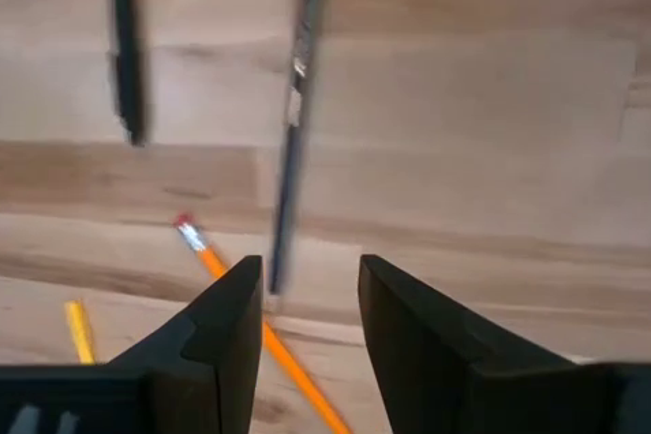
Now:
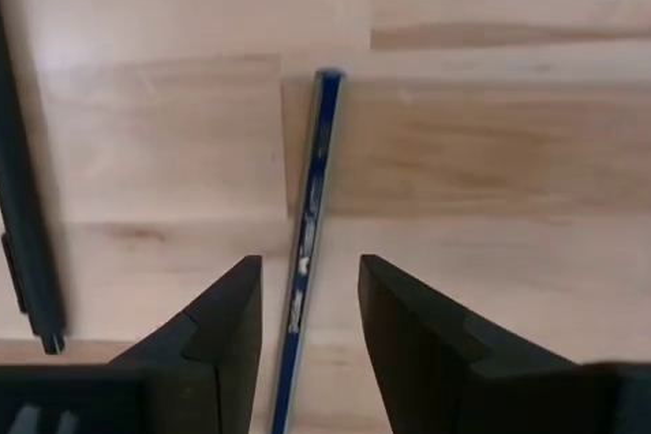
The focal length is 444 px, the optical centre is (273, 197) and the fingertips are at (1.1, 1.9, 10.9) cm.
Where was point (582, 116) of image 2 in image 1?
out of view
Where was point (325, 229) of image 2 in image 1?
[317, 44]
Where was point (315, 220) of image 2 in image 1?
[310, 35]
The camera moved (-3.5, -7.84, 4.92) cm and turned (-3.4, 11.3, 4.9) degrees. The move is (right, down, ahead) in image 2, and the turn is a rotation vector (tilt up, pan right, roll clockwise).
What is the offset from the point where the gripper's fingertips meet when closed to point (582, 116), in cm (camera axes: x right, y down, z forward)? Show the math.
Match in image 1: out of view, so can't triangulate
Depth ≈ 10.6 cm
Right of the camera = (x - centre x) * depth / focal length = (582 - 273) * 10.6 / 444 = 7.4 cm
Down from the camera = (y - centre y) * depth / focal length = (116 - 197) * 10.6 / 444 = -1.9 cm
Offset = (right, down, depth) - fingertips = (7.4, -1.9, 10.6) - (1.1, 1.9, 10.9) = (6.3, -3.8, -0.3) cm
If I closed now, would that point be between the fingertips? no
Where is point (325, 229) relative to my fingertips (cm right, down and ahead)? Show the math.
Match in image 1: (317, 44)
Lens distortion: small
Without the rotation = (317, 44) rotated by (3.4, -11.3, -4.9) degrees = (214, 14)
Disparity in y = 14 - 229 = -215 px
Pixels from centre = 14 - 197 = -183 px
Depth = (focal length * move down - pixels from centre * move ahead) / disparity = (444 * (-7.84) - (-183) * 4.92) / (-215) = (-3480.96 - (-900.36)) / (-215) = -2580.6 / (-215) = 12.0 cm
Right of the camera = (x - centre x) * depth / focal length = (325 - 273) * 12.0 / 444 = 1.4 cm
Down from the camera = (y - centre y) * depth / focal length = (229 - 197) * 12.0 / 444 = 0.9 cm
Offset = (right, down, depth) - fingertips = (1.4, 0.9, 12.0) - (1.1, 1.9, 10.9) = (0.3, -1.0, 1.1) cm
If I closed now, would that point be between the fingertips? maybe
